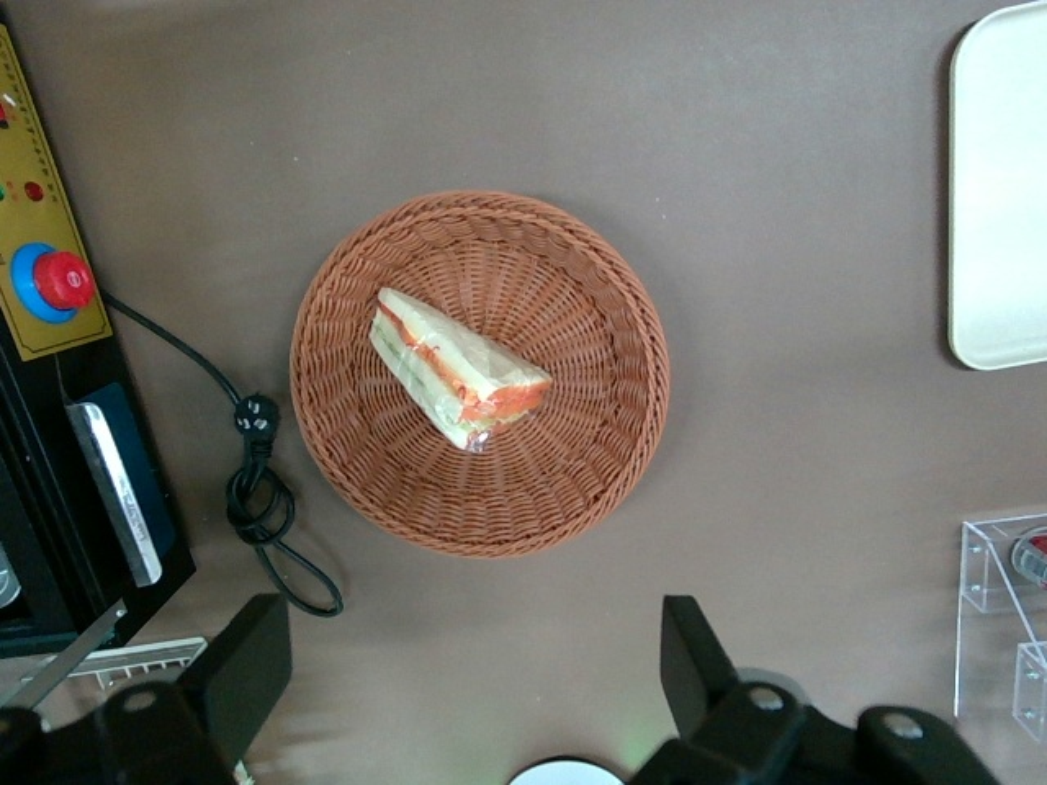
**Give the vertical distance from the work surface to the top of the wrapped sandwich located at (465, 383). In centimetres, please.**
12

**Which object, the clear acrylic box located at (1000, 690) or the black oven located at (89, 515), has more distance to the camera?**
clear acrylic box

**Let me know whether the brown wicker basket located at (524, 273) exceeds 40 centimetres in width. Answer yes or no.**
No.

